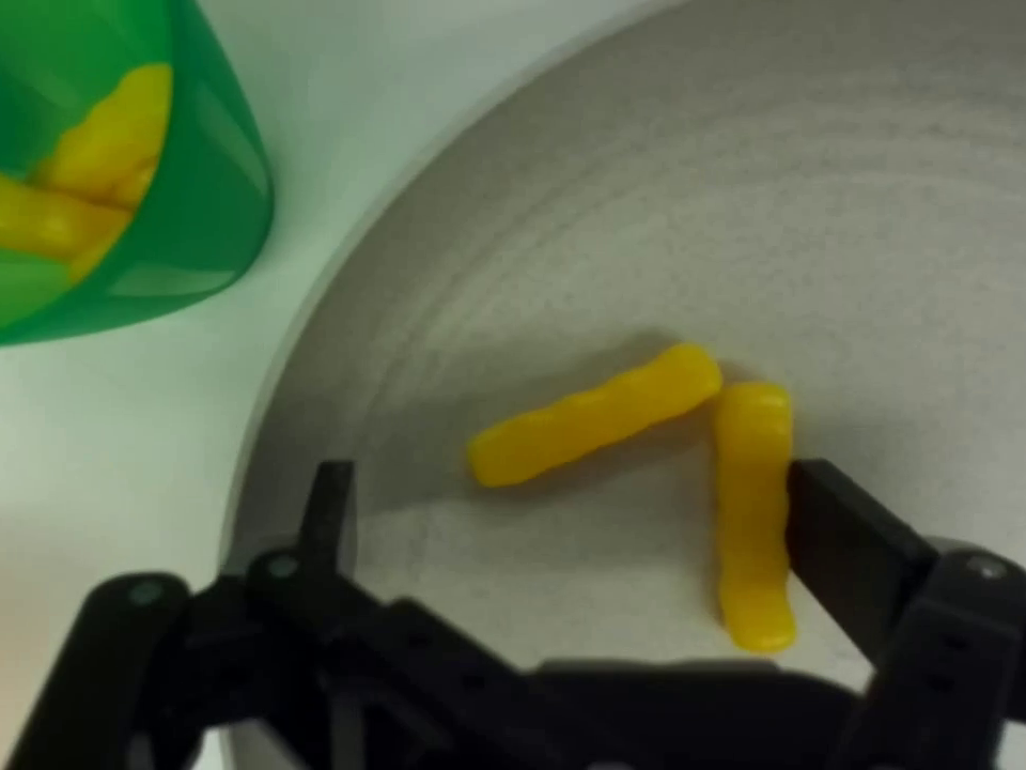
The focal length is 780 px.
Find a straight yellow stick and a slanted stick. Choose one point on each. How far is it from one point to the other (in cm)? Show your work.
Straight yellow stick: pixel (756, 514), depth ≈ 15.9 cm
Slanted stick: pixel (595, 417), depth ≈ 16.2 cm
Gap in the image plane ≈ 3.7 cm
Depth gap = 16.2 − 15.9 = 0.3 cm
Straight-line distance = √(gap in the image plane² + depth gap²) = √(3.7² + 0.3²) = 3.7 cm
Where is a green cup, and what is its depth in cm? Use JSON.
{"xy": [205, 202], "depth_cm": 12.8}
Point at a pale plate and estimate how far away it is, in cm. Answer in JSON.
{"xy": [900, 268], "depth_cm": 16.0}
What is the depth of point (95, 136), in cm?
16.2
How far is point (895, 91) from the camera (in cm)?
15.4
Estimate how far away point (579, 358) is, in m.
0.170
